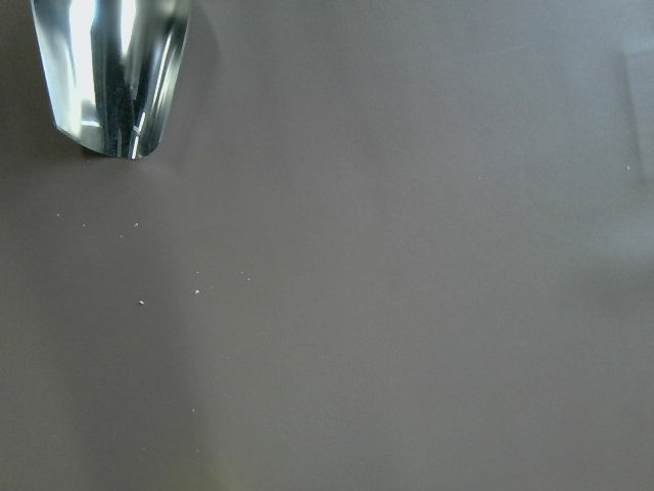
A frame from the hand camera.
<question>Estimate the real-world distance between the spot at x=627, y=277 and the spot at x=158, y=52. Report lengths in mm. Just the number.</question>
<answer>369</answer>
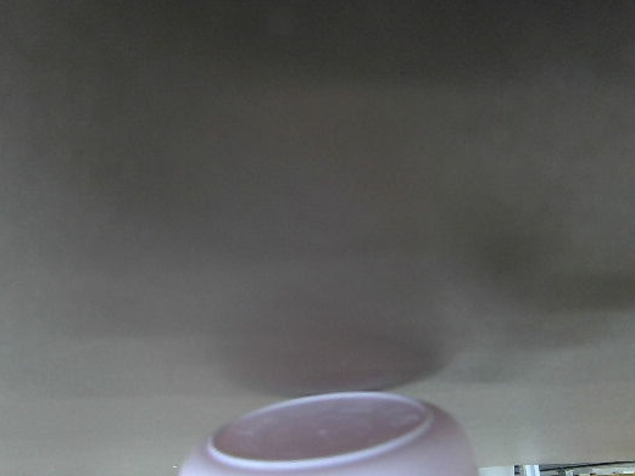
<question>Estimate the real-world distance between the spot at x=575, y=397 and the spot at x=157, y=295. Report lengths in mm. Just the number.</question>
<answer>126</answer>
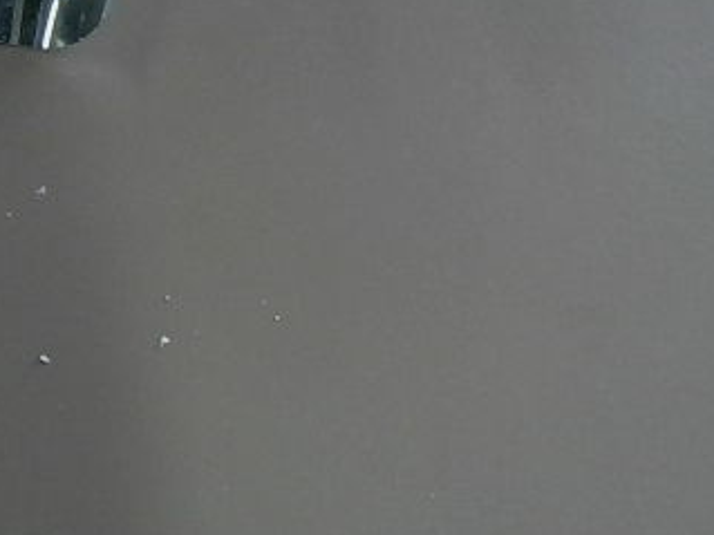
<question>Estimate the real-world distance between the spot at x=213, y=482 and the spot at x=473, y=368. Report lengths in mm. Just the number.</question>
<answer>93</answer>
